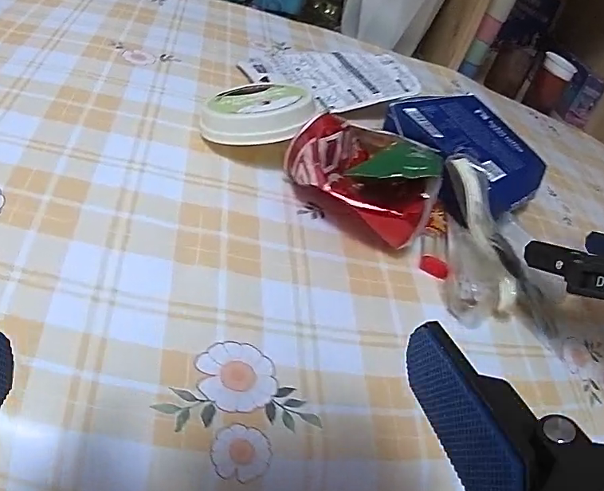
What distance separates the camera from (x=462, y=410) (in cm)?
9.3

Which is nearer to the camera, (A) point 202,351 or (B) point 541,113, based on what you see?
(A) point 202,351

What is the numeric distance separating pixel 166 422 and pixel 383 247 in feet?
0.628

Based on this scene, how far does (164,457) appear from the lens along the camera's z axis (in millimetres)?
185

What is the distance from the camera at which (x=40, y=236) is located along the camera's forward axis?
231mm

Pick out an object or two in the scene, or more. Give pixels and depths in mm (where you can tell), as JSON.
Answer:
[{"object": "blue box", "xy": [465, 144]}, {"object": "white round lid", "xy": [257, 113], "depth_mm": 313}, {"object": "clear plastic wrapper", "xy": [477, 271]}, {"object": "checked table", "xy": [51, 151], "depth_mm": 276}, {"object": "printed paper", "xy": [341, 75], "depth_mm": 460}, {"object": "red crumpled wrapper", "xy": [356, 190], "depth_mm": 290}]

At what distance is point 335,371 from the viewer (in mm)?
248

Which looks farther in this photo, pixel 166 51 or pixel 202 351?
pixel 166 51

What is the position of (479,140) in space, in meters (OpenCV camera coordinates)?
(0.167, -0.091, 0.428)

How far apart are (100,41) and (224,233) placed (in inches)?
9.95

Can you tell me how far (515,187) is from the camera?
40.0 cm

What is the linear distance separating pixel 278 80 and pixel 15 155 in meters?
0.255

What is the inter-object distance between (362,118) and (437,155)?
7.03 inches

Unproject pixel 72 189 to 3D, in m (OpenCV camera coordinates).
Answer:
(-0.133, -0.031, 0.263)

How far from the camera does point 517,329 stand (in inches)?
12.84

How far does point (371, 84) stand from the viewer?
0.451m

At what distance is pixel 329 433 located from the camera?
0.726 ft
